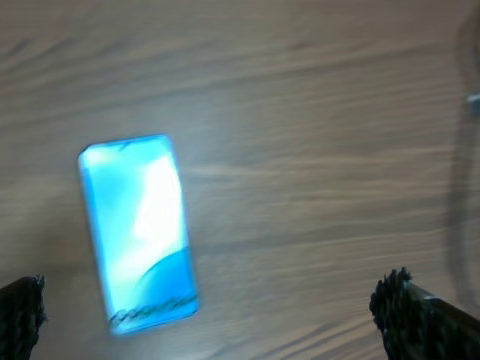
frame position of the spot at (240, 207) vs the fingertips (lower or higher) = higher
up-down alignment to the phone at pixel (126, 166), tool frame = 4.0 centimetres down
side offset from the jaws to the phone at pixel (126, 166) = 6.3 centimetres left
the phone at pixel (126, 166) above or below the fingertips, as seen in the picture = above
